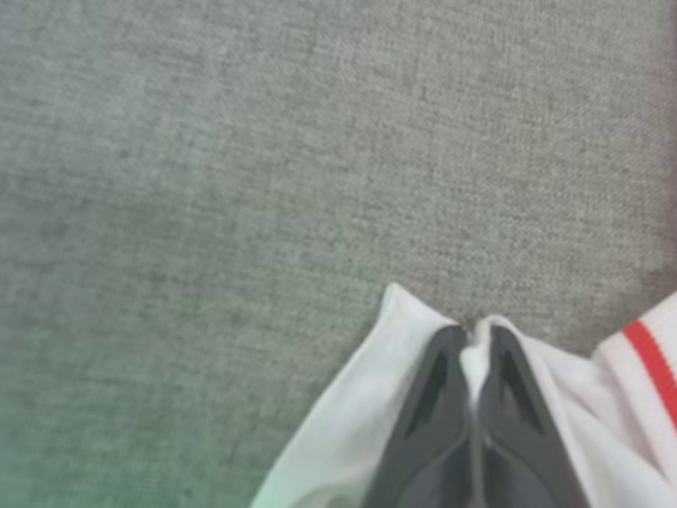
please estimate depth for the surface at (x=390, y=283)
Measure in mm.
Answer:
94
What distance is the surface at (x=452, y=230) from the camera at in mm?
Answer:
98
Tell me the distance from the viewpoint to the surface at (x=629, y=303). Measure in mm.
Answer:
102
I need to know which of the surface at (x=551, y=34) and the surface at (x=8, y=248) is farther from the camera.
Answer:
surface at (x=551, y=34)
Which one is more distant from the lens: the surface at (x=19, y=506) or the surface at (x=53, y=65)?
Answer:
surface at (x=53, y=65)
